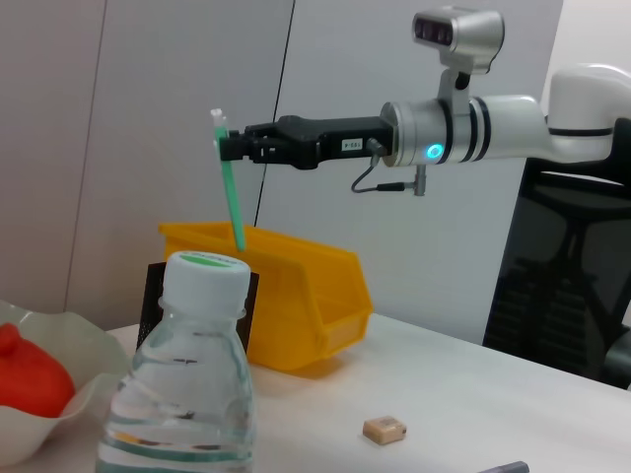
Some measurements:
<question>How far from the camera would you say point (588, 296) is? In cm, please.</question>
<answer>164.3cm</answer>
<question>ok so point (141, 121) and point (598, 44), which one is further away from the camera in this shot</question>
<answer>point (598, 44)</answer>
<question>I'd like the distance from the camera to point (506, 76). In cm, please.</question>
<answer>86.2cm</answer>
<question>How far off is point (550, 311) from whoever took this picture? In cm, please.</question>
<answer>169.2cm</answer>
<question>As seen in the photo, which lies farther from the camera: point (323, 226) or point (189, 344)?</question>
<answer>point (323, 226)</answer>
<question>Estimate the true distance between point (598, 44) and point (141, 121). In cm, please.</question>
<answer>153.8cm</answer>
